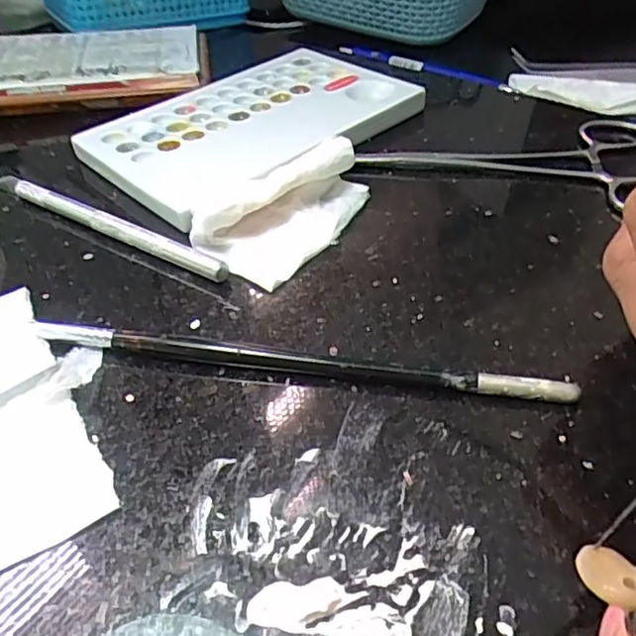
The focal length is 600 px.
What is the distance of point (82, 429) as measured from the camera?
6.70 inches

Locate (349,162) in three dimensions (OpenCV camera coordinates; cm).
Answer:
(1.3, -6.4, 24.5)

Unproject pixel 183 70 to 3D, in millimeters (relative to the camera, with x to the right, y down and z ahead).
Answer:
(-75, -137, 331)

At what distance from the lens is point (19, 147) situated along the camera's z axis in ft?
1.109

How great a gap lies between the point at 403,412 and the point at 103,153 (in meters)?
0.190

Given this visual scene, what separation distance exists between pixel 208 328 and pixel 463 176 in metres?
0.136

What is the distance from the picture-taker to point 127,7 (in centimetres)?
39.6

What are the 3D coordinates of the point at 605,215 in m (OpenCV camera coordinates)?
(0.115, -0.041, 0.237)

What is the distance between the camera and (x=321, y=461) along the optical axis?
0.527 ft

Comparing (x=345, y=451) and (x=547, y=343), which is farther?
(x=547, y=343)

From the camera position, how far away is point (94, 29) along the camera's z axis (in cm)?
38.7

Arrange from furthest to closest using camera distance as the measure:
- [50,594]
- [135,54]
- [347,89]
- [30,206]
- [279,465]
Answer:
1. [135,54]
2. [347,89]
3. [30,206]
4. [279,465]
5. [50,594]

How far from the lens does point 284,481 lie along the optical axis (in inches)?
6.16

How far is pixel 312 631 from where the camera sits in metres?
0.130

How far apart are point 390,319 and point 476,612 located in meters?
0.094

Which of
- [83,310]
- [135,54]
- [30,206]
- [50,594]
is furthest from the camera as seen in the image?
[135,54]

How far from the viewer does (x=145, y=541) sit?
5.74 inches

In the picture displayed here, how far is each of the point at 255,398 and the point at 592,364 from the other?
0.338ft

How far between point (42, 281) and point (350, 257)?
0.115m

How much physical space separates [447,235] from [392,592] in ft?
0.457

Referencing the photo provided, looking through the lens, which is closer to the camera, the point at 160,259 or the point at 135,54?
the point at 160,259

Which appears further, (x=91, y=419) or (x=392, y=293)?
(x=392, y=293)

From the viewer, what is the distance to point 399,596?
0.440 feet
